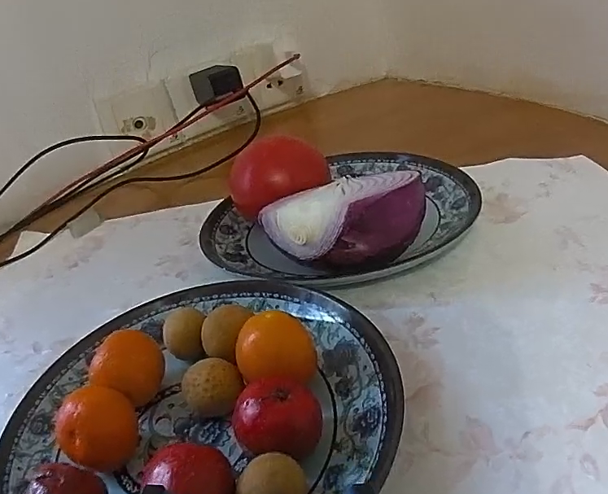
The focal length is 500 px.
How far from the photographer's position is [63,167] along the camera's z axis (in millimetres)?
544

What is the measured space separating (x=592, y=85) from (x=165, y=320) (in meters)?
0.494

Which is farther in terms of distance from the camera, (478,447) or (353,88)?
(353,88)

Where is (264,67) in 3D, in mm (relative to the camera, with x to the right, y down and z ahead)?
(-43, -226, 593)

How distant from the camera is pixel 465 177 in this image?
12.38 inches

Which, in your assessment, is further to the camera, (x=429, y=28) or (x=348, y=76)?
(x=348, y=76)

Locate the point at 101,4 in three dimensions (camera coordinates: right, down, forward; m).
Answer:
(-0.223, -0.302, 0.510)

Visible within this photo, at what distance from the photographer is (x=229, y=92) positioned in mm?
552

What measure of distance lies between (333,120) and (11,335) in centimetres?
41.4

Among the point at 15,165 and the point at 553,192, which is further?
the point at 15,165

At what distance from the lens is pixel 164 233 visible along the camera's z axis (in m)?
0.384

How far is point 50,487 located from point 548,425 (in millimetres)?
180

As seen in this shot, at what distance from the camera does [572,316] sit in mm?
208

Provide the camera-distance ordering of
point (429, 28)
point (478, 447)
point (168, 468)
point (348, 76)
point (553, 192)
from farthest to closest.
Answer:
point (348, 76)
point (429, 28)
point (553, 192)
point (478, 447)
point (168, 468)

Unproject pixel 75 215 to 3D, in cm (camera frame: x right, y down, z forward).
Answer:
(-23.1, -4.2, 47.7)

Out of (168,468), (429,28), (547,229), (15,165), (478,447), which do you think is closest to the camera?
(168,468)

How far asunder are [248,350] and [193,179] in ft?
1.106

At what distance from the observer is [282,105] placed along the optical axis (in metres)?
0.676

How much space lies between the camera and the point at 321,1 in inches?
25.72

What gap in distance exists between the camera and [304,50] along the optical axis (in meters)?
0.666

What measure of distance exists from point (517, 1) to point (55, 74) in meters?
0.522

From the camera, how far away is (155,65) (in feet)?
1.867

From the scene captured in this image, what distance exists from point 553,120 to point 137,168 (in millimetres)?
472
